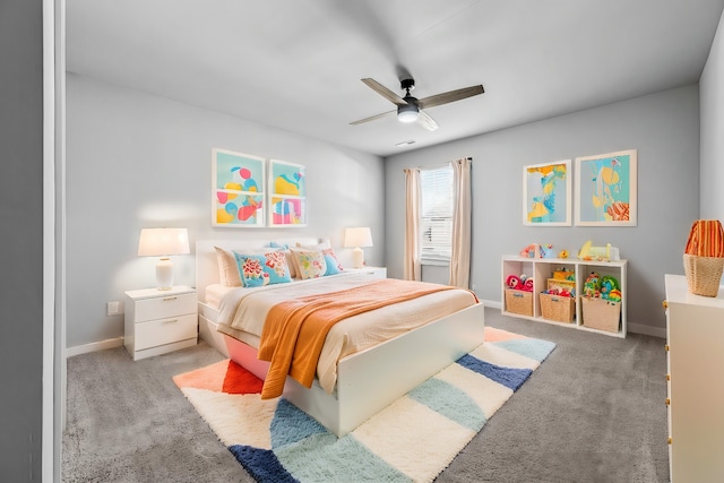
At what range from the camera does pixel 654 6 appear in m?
1.98

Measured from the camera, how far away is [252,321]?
2330 mm

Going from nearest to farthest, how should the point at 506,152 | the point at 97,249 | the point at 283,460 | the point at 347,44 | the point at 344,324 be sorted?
1. the point at 283,460
2. the point at 344,324
3. the point at 347,44
4. the point at 97,249
5. the point at 506,152

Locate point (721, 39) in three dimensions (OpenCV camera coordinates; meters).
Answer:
(2.34, -1.32, 2.06)

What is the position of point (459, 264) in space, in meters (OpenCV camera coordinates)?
(1.47, 0.34, 4.74)

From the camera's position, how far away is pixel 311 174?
4605mm

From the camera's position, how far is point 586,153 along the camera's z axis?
12.0 feet

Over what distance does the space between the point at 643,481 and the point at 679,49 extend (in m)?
3.01

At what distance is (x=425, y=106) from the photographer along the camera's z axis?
105 inches

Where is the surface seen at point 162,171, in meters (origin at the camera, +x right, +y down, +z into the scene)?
(-2.04, -0.72, 3.23)

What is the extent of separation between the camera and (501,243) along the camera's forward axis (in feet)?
14.5

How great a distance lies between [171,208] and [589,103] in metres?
4.63

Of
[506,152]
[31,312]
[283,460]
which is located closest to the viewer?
[31,312]

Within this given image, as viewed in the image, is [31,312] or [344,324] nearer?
[31,312]

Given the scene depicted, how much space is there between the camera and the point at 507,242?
4352 mm

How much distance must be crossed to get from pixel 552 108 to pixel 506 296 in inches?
90.6

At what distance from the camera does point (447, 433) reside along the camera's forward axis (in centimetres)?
172

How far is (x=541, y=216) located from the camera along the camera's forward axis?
402cm

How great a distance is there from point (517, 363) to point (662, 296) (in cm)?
192

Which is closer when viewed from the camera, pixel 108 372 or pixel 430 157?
pixel 108 372

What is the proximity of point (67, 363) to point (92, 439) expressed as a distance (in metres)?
1.40

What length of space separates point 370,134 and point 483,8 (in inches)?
99.7

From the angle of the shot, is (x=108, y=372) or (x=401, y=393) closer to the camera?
(x=401, y=393)
